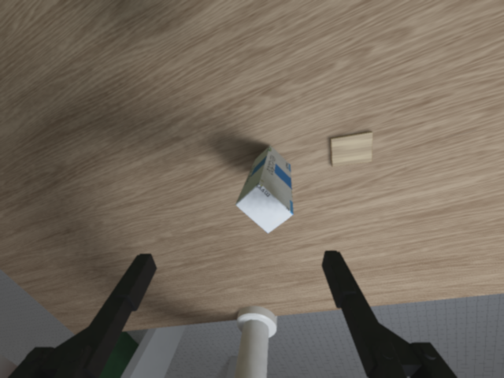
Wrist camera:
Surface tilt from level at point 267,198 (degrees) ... 1
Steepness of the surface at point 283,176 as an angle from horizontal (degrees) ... 90
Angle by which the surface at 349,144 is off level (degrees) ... 0
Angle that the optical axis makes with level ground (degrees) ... 63
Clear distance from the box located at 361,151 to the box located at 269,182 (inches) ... 2
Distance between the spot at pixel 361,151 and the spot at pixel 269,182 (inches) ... 6
